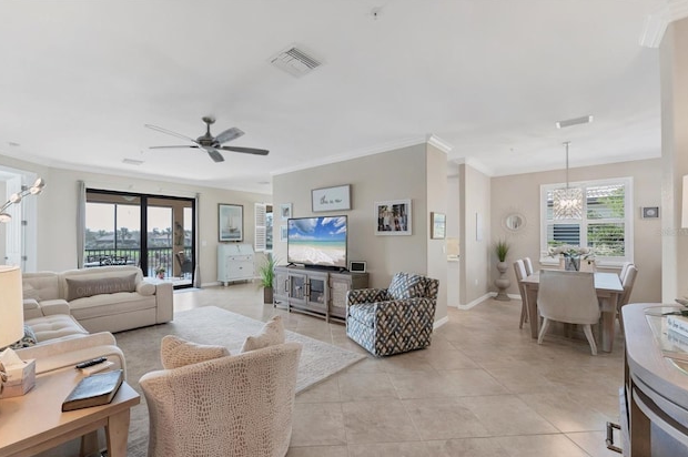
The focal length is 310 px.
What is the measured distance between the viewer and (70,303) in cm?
370

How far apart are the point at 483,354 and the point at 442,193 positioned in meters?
2.26

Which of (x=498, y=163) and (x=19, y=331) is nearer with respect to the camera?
(x=19, y=331)

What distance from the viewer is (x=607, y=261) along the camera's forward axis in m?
5.49

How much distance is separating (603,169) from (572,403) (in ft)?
16.2

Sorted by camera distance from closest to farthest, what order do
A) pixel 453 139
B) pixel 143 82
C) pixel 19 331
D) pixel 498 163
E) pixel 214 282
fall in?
1. pixel 19 331
2. pixel 143 82
3. pixel 453 139
4. pixel 498 163
5. pixel 214 282

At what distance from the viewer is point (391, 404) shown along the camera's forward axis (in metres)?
2.34

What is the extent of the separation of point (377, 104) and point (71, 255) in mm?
6329

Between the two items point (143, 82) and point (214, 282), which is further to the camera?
point (214, 282)

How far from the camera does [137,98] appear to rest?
2.93m

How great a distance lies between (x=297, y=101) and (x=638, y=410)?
3.14 meters

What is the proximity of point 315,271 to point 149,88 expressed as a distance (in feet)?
10.3

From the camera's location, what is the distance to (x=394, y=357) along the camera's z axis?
323 centimetres

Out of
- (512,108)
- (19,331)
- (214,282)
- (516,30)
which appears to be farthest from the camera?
(214,282)

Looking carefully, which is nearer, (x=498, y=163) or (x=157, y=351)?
(x=157, y=351)

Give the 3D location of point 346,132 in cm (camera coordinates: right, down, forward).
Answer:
(3, -125, 402)

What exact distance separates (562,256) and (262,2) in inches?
196

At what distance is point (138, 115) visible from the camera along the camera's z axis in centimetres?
337

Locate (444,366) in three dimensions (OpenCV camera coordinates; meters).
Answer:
(0.99, 1.37, 3.03)

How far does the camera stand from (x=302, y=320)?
15.6 feet

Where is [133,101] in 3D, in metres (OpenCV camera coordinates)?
(-2.07, -1.25, 3.00)

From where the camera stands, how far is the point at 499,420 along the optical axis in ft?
7.02

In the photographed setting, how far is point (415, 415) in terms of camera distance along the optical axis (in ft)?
7.22
